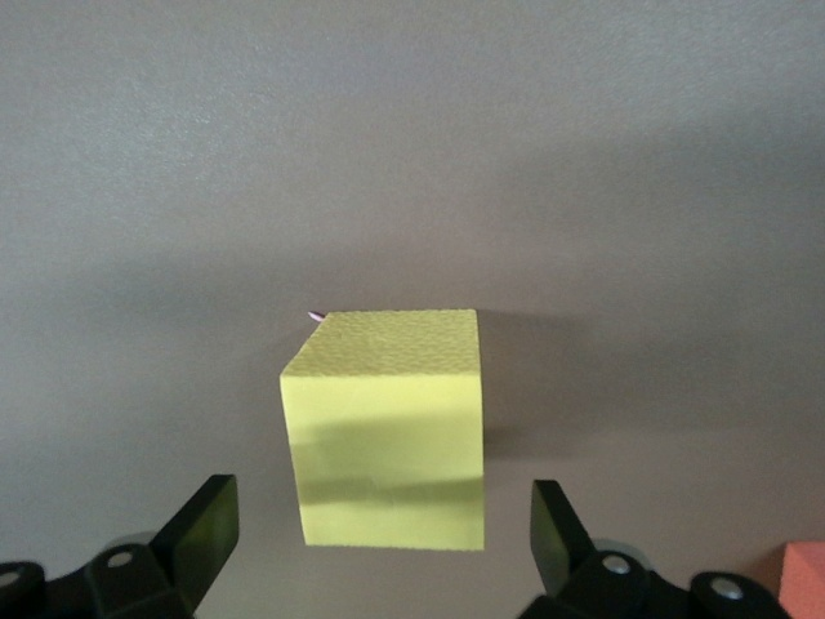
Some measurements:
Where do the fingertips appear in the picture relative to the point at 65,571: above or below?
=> Above
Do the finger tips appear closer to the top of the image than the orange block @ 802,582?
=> Yes
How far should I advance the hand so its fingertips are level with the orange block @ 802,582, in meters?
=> Approximately 0.039 m
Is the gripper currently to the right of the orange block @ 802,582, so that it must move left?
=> No
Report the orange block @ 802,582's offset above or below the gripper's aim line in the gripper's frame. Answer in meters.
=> 0.053 m down
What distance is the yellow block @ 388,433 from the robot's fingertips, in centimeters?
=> Approximately 3.3 cm
